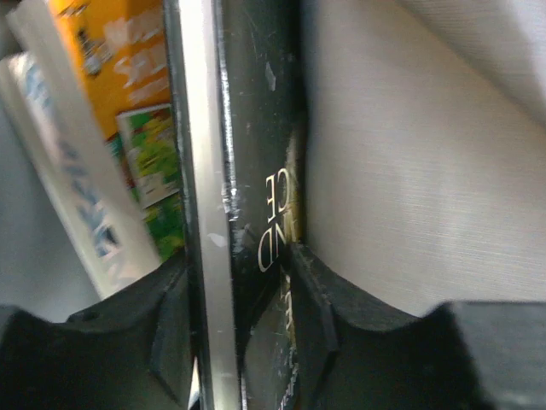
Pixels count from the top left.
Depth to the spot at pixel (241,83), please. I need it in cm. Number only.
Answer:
9.8
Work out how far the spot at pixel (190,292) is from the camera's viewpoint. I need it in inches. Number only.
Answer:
4.1
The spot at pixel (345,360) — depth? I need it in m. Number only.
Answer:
0.071
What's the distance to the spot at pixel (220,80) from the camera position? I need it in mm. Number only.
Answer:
90
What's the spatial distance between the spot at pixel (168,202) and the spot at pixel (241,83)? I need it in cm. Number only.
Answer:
5.9
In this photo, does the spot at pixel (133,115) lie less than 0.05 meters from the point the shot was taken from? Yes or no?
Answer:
no
